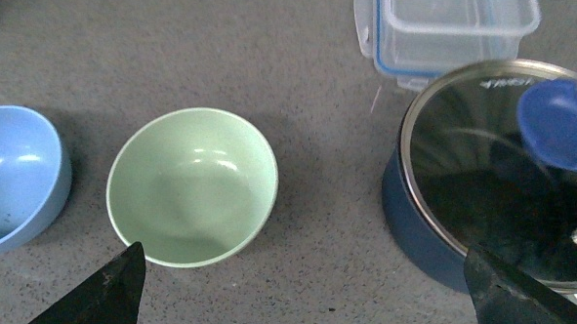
Prompt: Would the horizontal pixel coordinate of the centre be smaller than that of the green bowl near (191, 190)?
A) yes B) no
Response: B

Prompt: Is the pixel column number of the blue bowl near (12, 168) lower than that of the image's centre column?
A) no B) yes
Response: B

Prompt: Reading the photo right to left like a line of Arabic text, do you come to the green bowl near (191, 190) before or after the photo's centre?
A) after B) before
Response: A

Prompt: Which image half, right or left, should the arm drop a lid in so it is on the other side from the blue bowl near (12, 168)?
A) left B) right
Response: B

